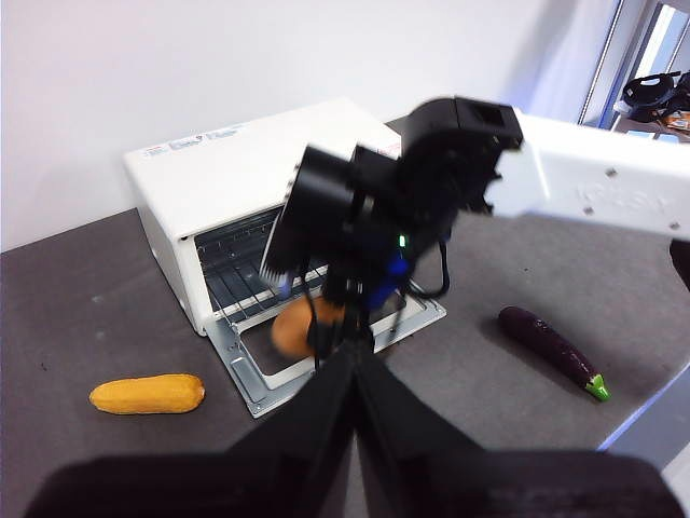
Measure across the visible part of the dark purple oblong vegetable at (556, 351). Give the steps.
Physical size ≈ 3.7 cm
Opposite edges: (549, 362), (565, 339)
Apparent size = √((565 - 549)² + (362 - 339)²) = 28 px
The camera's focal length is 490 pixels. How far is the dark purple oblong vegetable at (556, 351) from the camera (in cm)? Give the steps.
Depth = focal length · physical size / apparent size = 490 · 3.7 / 28 = 64.8 cm
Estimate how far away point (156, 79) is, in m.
0.79
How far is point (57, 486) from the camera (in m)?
0.05
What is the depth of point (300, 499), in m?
0.07
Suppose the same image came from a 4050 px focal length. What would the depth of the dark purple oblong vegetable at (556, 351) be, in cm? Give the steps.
Depth = focal length · physical size / apparent size = 4050 · 3.7 / 28 = 535.2 cm
